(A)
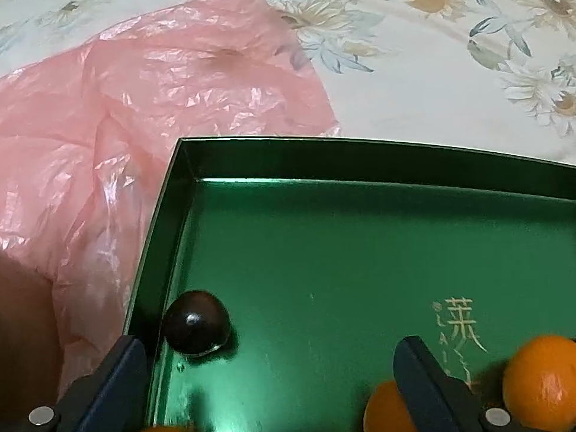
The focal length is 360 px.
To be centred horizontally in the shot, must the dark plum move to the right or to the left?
right
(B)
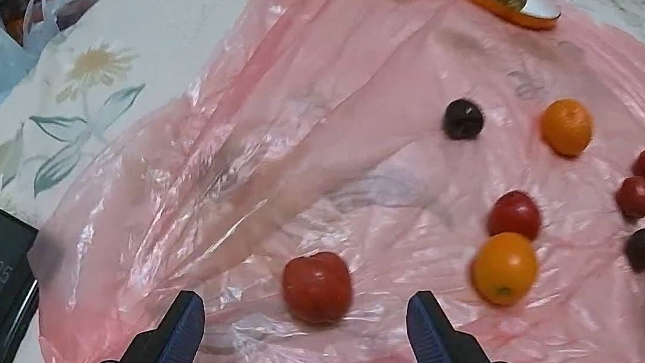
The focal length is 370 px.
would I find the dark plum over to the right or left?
right
